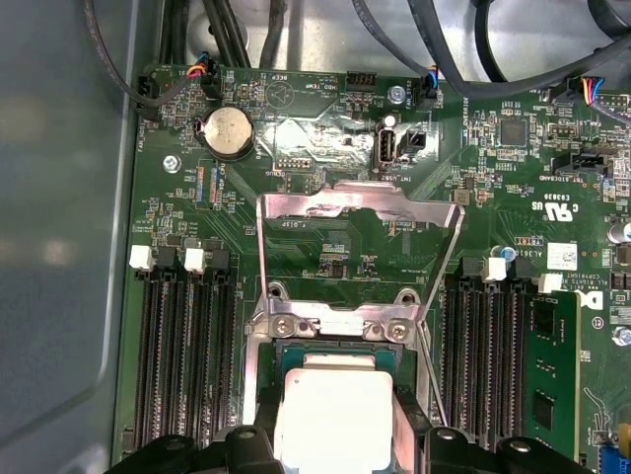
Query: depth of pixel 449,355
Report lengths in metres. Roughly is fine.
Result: 0.16 metres or so.
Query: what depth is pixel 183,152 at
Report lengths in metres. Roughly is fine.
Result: It's 0.17 metres away.
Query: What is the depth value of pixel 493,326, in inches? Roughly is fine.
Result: 6 inches.
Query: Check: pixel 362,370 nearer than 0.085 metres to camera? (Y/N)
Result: N.
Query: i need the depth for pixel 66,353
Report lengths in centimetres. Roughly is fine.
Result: I'd estimate 13 centimetres.
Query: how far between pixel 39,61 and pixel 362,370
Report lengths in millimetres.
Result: Straight line: 146 millimetres.
